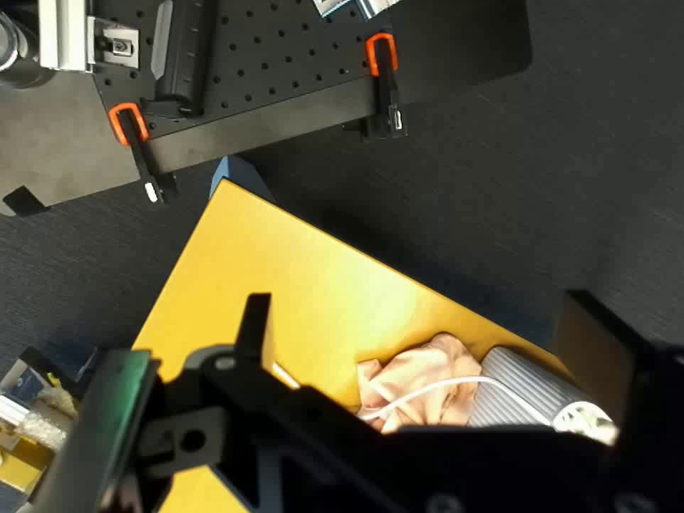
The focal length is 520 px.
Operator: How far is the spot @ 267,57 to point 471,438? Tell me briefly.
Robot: Looks like 1.6 feet.
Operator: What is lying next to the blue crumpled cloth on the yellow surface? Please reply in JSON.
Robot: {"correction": "The crumpled cloth is pinkish beige, not blue.", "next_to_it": "a grey ribbed cylinder"}
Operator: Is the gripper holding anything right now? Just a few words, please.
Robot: Nothing, it seems to be empty
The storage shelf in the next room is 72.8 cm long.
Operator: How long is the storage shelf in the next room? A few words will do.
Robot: 72.8 cm
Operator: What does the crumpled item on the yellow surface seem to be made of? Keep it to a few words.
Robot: Soft fabric
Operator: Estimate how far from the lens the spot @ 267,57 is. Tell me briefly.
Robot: Depth: 1.7 feet.
